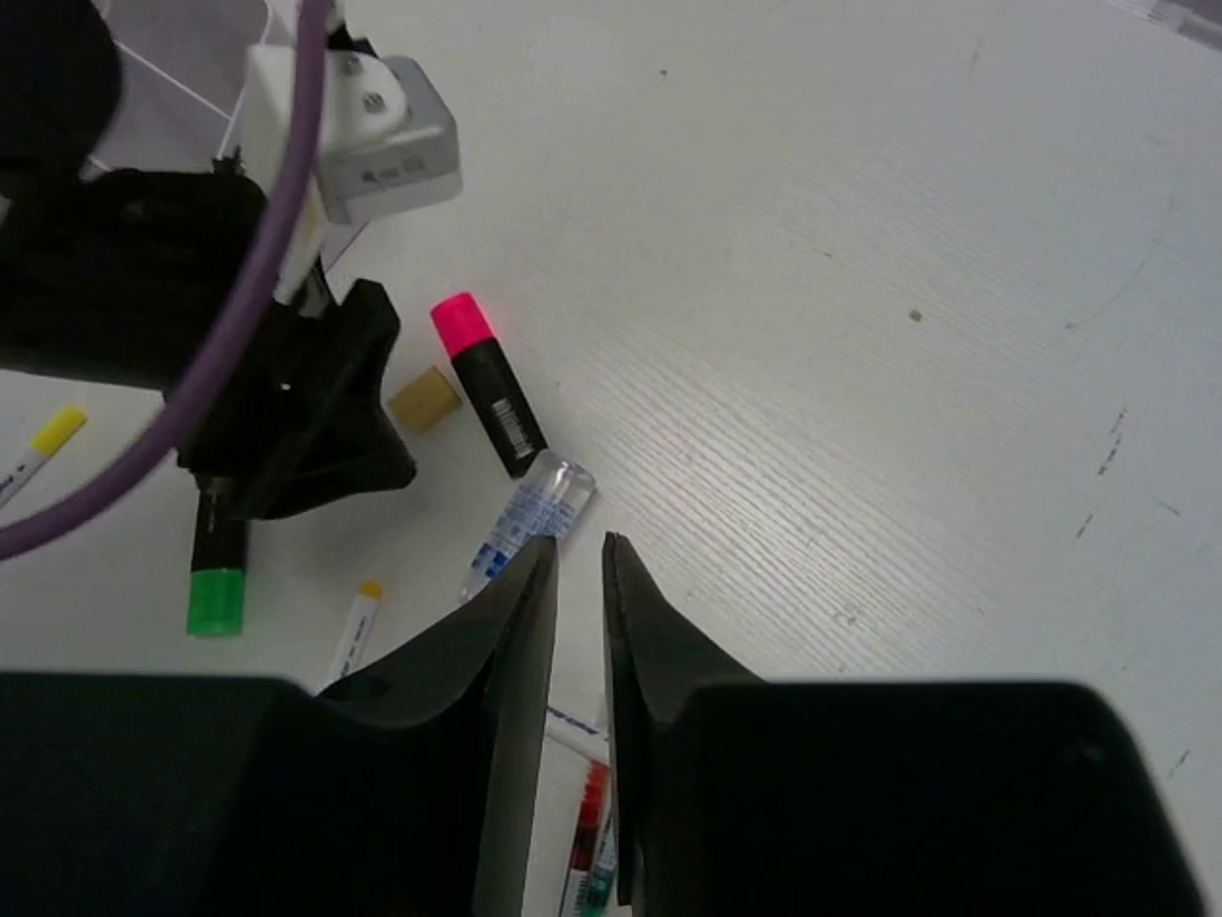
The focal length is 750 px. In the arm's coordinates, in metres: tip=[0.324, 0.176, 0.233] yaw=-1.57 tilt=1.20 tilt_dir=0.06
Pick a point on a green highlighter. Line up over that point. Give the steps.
Green highlighter: pixel (218, 558)
Where the gripper would land: (669, 641)
Error right in the image ≈ -0.231 m
Error up in the image ≈ 0.039 m
Image right, in the arm's axes = (cos(yaw), sin(yaw)) = (cos(-1.57), sin(-1.57)) = (0.001, -1.000)
Image up, in the arm's axes = (-sin(yaw), cos(yaw)) = (1.000, 0.001)
Move = error right × image right + error up × image up = -0.231 × (0.001, -1.000) + 0.039 × (1.000, 0.001) = (0.039, 0.231) m
Goal = tip + move = (0.324, 0.176) + (0.039, 0.231) = (0.363, 0.407) m
Length of the move = √(0.039² + 0.231²) = 0.234 m
Lined up before moving (within 0.02 m)? 0.234 ≥ 0.02, so no
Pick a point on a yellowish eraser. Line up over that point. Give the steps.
Yellowish eraser: pixel (426, 400)
Where the gripper would land: (669, 641)
Error right in the image ≈ -0.125 m
Error up in the image ≈ 0.123 m
Image right, in the arm's axes = (cos(yaw), sin(yaw)) = (cos(-1.57), sin(-1.57)) = (0.001, -1.000)
Image up, in the arm's axes = (-sin(yaw), cos(yaw)) = (1.000, 0.001)
Move = error right × image right + error up × image up = -0.125 × (0.001, -1.000) + 0.123 × (1.000, 0.001) = (0.123, 0.125) m
Goal = tip + move = (0.324, 0.176) + (0.123, 0.125) = (0.447, 0.301) m
Length of the move = √(0.123² + 0.125²) = 0.175 m
Lined up before moving (within 0.02 m)? 0.175 ≥ 0.02, so no
